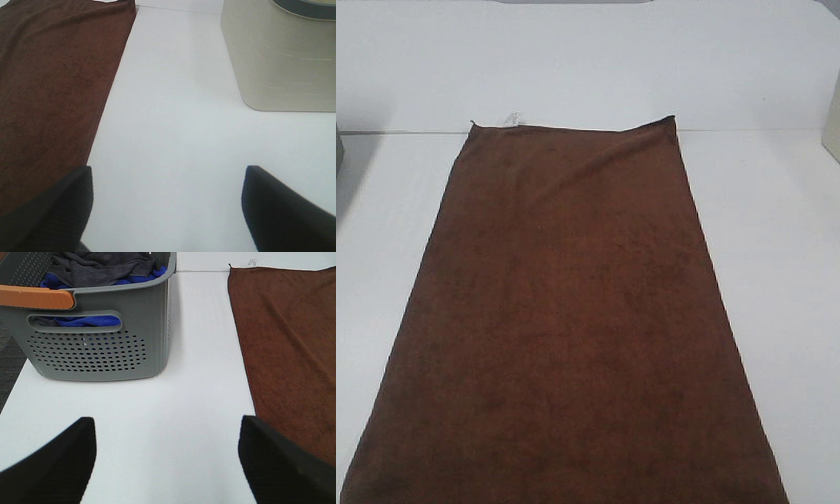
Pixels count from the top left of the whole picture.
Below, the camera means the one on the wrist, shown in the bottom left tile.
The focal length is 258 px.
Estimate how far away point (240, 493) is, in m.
0.328
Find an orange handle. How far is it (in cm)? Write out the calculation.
Position in the image: (34, 297)
Edge pixels: (36, 308), (37, 287)
Apparent span = sqrt((37 - 36)**2 + (308 - 287)**2) = 21 px
Real span ~ 2.4 cm
Depth = focal length * real span / apparent span = 258 * 2.4 / 21 = 29.5 cm
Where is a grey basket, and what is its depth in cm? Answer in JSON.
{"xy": [105, 342], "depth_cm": 36.7}
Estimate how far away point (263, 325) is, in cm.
53.6
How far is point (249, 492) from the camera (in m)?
0.329
